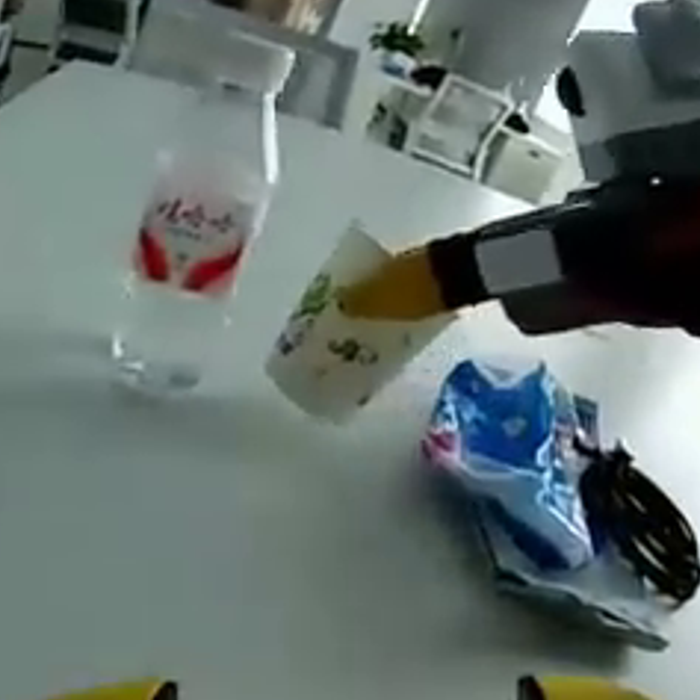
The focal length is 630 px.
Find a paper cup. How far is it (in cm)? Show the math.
Position in the image: (335, 358)
Opposite edges: (304, 291), (392, 378)
Size in the image = √((392 − 304)² + (378 − 291)²) = 124 px
True size ≈ 5.6 cm
Depth = focal length × true size ÷ size in the image = 630 × 5.6 ÷ 124 = 28.5 cm
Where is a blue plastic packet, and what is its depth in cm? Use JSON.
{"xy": [497, 438], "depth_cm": 34.9}
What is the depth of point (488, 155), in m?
3.238
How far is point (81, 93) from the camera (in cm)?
69.7
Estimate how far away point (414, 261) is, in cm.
24.0
